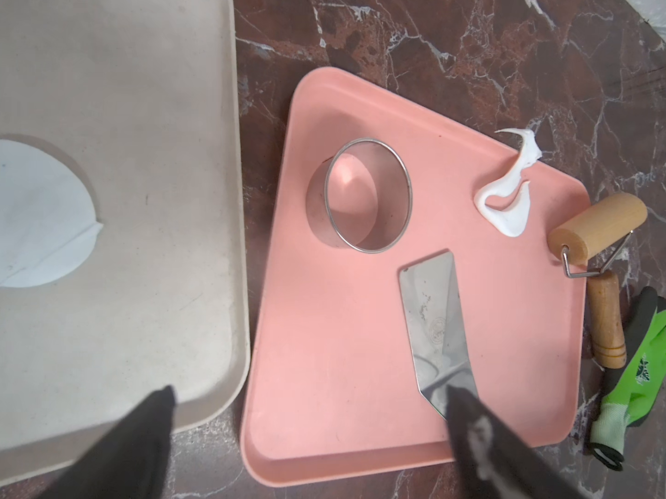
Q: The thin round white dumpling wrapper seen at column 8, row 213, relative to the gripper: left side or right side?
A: Left
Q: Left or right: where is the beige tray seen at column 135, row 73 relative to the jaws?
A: Left
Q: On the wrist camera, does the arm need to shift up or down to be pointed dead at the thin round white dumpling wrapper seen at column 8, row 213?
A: Up
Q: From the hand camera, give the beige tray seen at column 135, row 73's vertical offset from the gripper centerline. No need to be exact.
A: Up by 0.08 metres
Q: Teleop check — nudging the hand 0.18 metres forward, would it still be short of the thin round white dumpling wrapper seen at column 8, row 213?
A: No
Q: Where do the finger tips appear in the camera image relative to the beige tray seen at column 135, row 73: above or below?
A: Below
